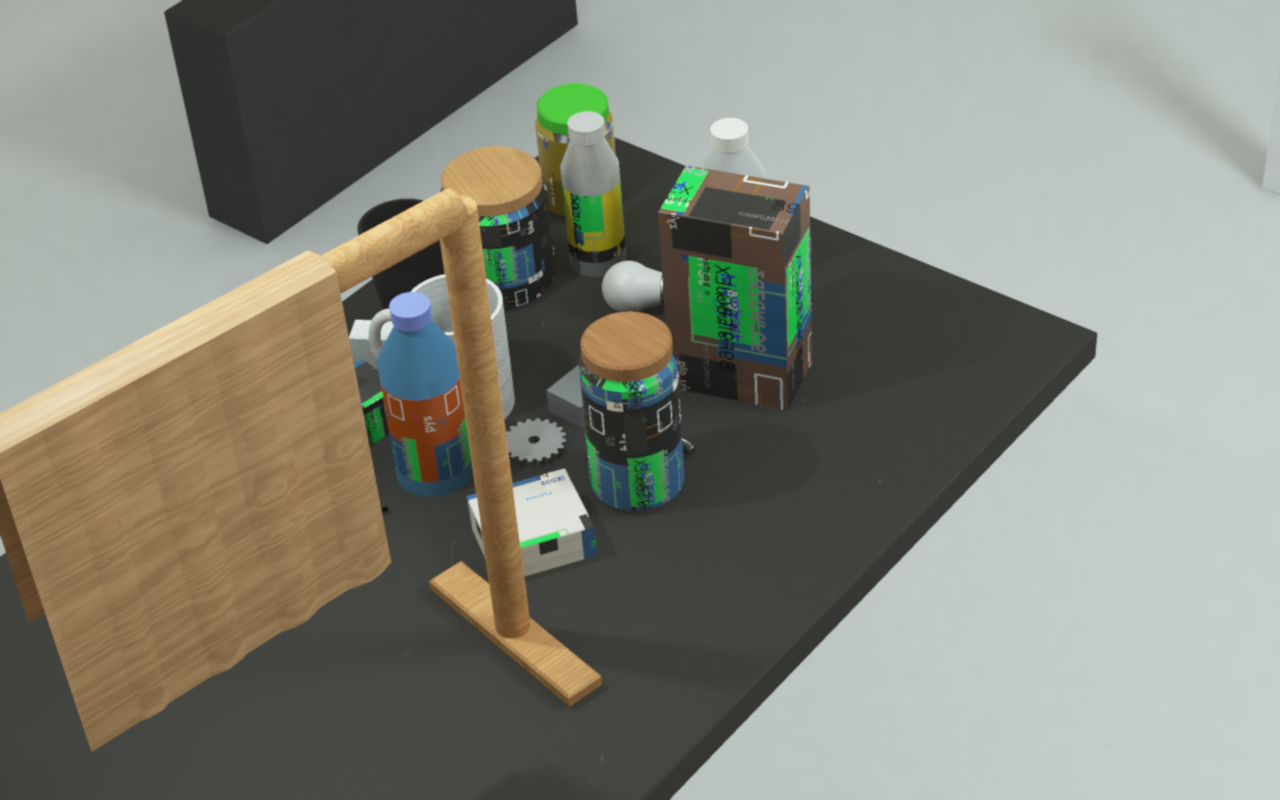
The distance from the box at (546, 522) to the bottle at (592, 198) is 0.34m.
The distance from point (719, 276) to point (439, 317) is 0.23m.
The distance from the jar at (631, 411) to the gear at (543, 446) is 0.14m.
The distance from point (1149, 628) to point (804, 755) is 0.43m.
